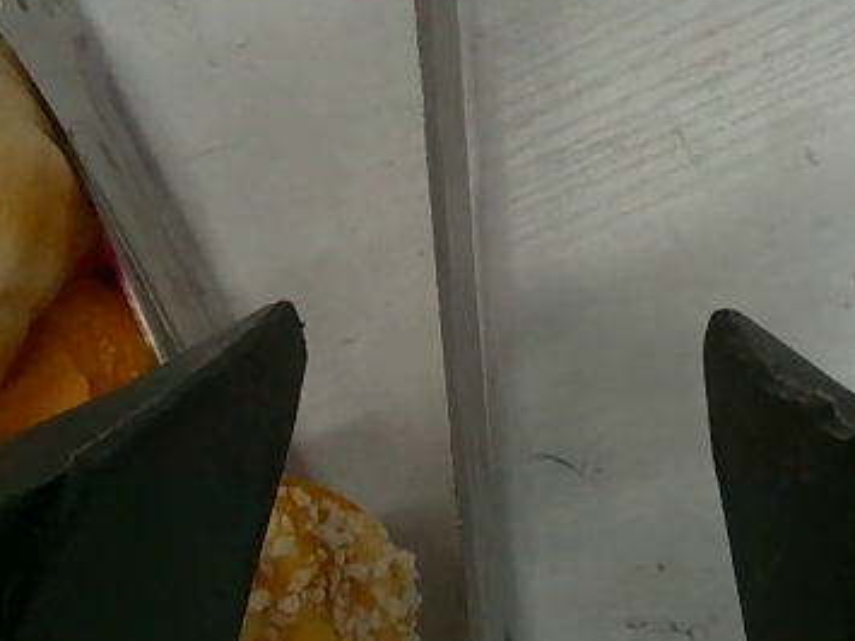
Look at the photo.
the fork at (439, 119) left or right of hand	left
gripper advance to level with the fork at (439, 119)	80 millimetres
